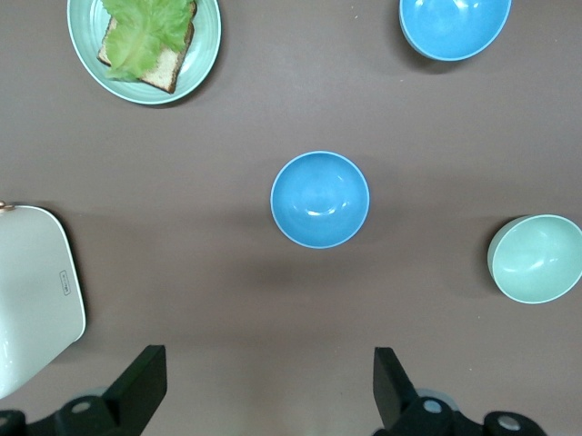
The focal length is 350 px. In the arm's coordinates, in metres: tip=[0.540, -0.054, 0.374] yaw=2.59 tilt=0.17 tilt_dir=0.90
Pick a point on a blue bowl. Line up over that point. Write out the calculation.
Blue bowl: pixel (320, 194)
Where the gripper would land: (291, 201)
Gap right in the image ≈ 0.043 m
Gap up in the image ≈ 0.006 m
Image right, in the arm's axes = (cos(yaw), sin(yaw)) = (cos(2.59), sin(2.59)) = (-0.852, 0.524)
Image up, in the arm's axes = (-sin(yaw), cos(yaw)) = (-0.524, -0.852)
Move = gap right × image right + gap up × image up = 0.043 × (-0.852, 0.524) + 0.006 × (-0.524, -0.852) = (-0.040, 0.017) m
New position = tip + move = (0.540, -0.054) + (-0.040, 0.017) = (0.500, -0.037) m
Length of the move = √((-0.040)² + 0.017²) = 0.043 m
Already lined up (within 0.02 m)? 0.043 ≥ 0.02, so no
